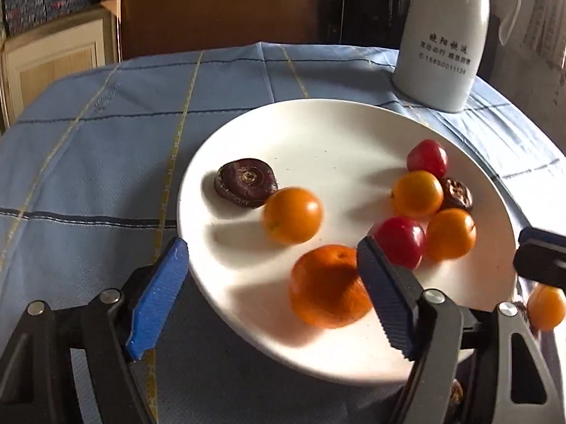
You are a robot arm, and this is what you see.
| the smaller orange located at x=293, y=214 width across (millimetres) | 36 |
| the smaller orange located at x=293, y=214 range from camera (millimetres) | 155 |
| depth at the white thermos jug (millimetres) | 296 |
| nearer of the large orange located at x=325, y=286 and the white plate | large orange |
